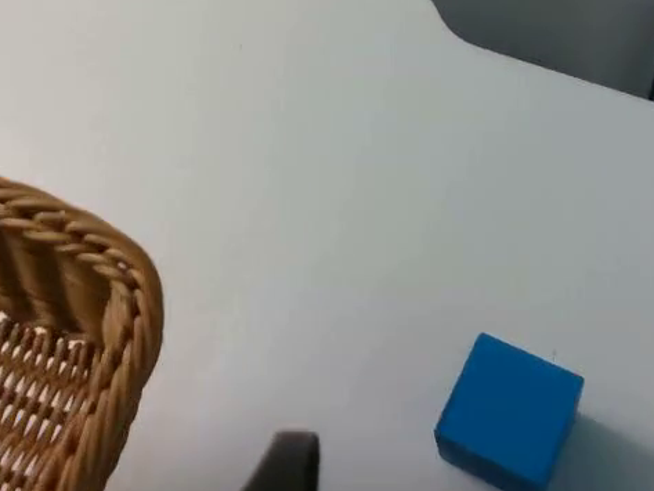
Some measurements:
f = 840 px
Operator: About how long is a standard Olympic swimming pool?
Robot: 50 metres
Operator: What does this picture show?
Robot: A close view of a white surface with a blue block on the right and part of a woven basket on the left.
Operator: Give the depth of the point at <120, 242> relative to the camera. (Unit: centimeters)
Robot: 30.1 cm.
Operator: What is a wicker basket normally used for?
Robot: Holding or carrying things
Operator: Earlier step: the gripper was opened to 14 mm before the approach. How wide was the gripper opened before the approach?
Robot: 14 mm
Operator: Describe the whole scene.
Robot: A plain white surface fills most of the view, with a brown woven basket partly visible at the left edge and a blue block at the lower right. A blurry dark shape pokes in at the bottom edge, probably part of the gripper. A smooth grey area is visible in the top right corner.
